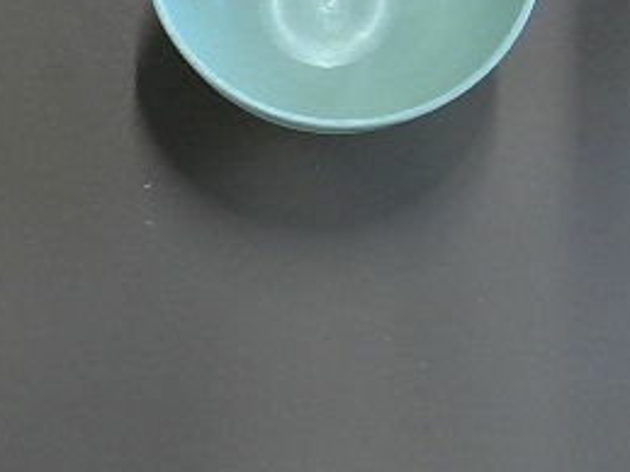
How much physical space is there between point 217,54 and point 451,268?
0.12 meters

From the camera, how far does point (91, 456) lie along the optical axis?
0.40m

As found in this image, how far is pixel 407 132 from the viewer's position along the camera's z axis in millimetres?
431

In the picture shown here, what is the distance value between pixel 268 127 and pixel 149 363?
10.0 cm

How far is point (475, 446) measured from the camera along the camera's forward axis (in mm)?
410

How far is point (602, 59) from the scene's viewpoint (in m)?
0.44

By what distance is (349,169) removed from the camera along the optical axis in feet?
1.40

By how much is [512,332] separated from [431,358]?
3.1 centimetres

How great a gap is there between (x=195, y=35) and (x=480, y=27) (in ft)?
0.32

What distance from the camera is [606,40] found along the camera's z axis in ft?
1.45

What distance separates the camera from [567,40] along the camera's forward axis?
0.44 m

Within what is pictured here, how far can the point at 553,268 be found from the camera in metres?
0.42

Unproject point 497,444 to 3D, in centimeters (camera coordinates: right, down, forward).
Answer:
(6.4, 7.4, 41.0)

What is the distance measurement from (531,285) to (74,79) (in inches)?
7.40

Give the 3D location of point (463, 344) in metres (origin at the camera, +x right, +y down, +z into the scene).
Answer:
(0.053, 0.039, 0.416)

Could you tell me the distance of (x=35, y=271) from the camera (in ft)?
1.35

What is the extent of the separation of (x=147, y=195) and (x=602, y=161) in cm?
16.9

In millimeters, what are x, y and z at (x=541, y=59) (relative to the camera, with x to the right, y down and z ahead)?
(84, -66, 439)
